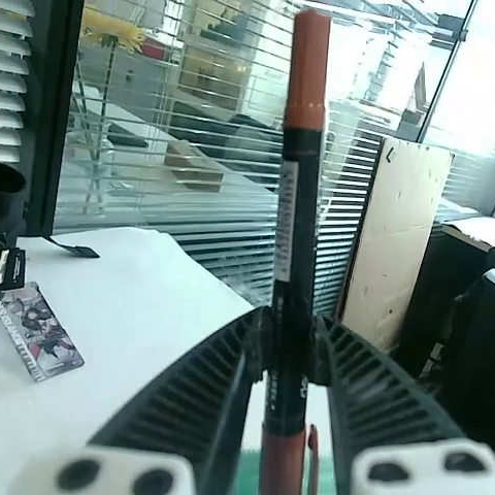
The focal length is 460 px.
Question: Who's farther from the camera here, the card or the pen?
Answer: card

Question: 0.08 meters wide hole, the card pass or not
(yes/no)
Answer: Yes

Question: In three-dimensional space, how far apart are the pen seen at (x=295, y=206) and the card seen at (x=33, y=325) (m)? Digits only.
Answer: 0.40

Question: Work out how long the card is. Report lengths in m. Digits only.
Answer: 0.09

